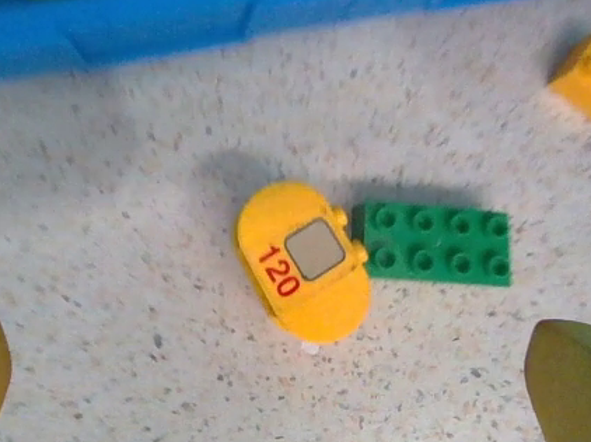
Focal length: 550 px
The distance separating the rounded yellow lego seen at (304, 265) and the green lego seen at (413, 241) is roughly 2in.
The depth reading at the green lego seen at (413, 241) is 9in.
